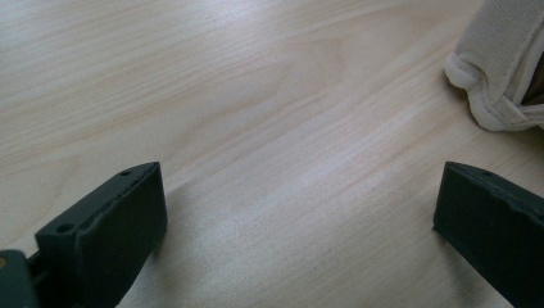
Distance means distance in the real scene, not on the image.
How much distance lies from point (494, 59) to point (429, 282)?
3.35 inches

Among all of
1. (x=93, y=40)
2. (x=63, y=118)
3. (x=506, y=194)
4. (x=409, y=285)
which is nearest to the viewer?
(x=506, y=194)

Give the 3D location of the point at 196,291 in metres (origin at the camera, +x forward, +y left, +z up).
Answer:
(0.091, 0.025, -0.045)

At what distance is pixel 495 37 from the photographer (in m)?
0.100

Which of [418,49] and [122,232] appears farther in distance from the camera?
[418,49]

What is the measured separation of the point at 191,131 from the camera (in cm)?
11.8

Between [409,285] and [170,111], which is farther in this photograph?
[170,111]

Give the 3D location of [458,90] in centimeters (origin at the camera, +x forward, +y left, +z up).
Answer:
(12.8, -8.6, 3.0)

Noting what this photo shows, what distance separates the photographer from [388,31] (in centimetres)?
14.4

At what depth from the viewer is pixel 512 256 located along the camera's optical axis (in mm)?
60

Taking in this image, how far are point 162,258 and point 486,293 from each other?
106 millimetres

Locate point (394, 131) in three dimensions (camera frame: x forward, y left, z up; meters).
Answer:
(0.118, -0.052, 0.010)

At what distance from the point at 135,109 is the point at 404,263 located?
0.124m

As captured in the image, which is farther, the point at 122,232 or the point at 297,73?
the point at 297,73

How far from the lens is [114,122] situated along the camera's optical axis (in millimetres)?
120

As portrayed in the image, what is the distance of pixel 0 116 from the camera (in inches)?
4.78

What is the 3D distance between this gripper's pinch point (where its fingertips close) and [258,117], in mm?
29

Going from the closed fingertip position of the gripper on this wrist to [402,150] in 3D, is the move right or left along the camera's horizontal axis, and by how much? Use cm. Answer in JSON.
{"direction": "right", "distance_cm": 4.4}

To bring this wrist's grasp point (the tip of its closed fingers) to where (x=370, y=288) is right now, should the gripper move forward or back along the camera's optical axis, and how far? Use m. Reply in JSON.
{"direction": "back", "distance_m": 0.022}

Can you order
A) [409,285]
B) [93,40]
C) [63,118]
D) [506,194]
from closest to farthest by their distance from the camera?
[506,194], [409,285], [63,118], [93,40]

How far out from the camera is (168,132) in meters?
0.118

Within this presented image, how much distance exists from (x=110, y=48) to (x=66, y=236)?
118 millimetres

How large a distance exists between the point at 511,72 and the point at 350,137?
6.0 cm

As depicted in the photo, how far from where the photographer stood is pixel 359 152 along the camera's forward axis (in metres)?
0.114

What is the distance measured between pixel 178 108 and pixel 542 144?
15.5 cm

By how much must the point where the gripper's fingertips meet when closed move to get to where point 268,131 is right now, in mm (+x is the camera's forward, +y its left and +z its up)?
(5, 11, 17)

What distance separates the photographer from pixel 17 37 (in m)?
0.143
